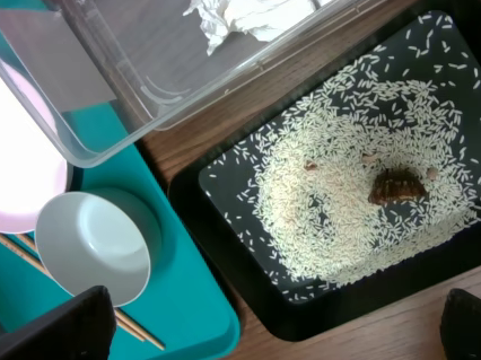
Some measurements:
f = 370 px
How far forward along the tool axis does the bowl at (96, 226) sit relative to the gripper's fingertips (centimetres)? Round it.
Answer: 25cm
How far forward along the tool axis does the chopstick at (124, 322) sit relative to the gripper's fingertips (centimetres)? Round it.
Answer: 23cm
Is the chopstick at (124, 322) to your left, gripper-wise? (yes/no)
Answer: Yes
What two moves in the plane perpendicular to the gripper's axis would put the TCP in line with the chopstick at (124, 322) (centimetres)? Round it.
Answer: Left by 17cm, down by 26cm
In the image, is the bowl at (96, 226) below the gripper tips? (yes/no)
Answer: No
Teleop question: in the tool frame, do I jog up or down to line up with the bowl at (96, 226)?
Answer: Down
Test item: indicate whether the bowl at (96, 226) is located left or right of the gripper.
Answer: Left
